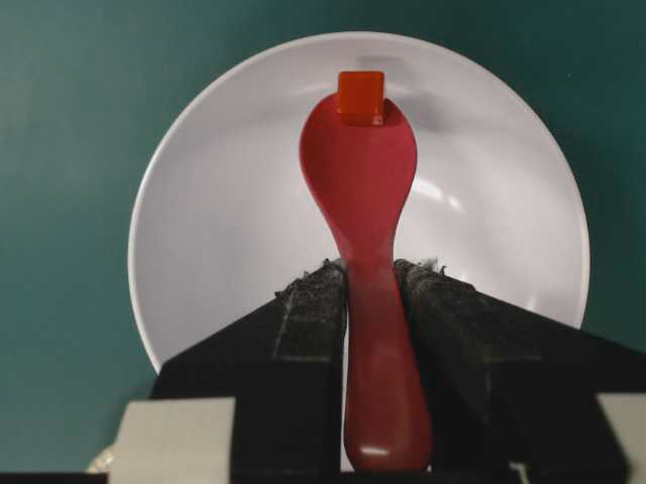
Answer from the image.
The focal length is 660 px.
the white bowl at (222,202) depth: 0.260 meters
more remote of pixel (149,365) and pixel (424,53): pixel (149,365)
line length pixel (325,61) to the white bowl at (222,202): 0.068 meters
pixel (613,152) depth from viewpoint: 0.281 meters
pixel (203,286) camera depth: 0.255 meters
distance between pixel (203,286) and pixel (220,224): 0.026 meters
